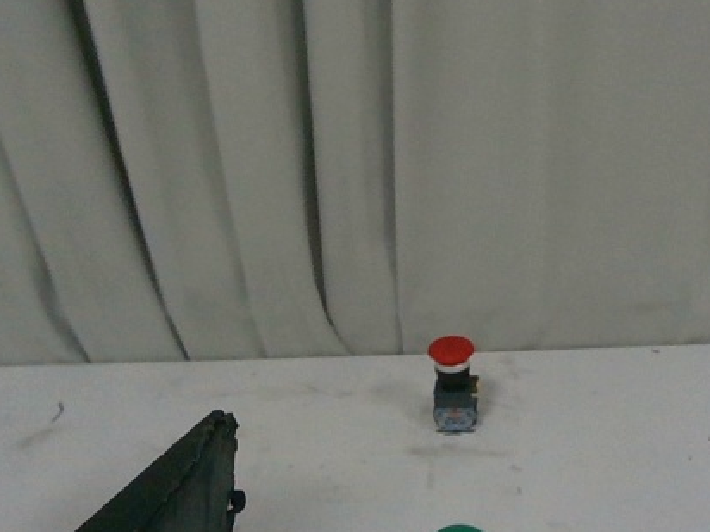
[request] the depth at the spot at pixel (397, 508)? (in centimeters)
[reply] 49.7
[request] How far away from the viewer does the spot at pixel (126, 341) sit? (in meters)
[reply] 0.729
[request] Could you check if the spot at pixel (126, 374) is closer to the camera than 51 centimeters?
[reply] no
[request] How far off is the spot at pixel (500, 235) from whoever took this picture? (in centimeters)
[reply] 60.0
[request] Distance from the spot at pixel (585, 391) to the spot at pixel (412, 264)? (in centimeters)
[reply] 19.2
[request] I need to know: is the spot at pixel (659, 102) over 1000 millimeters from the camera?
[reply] no
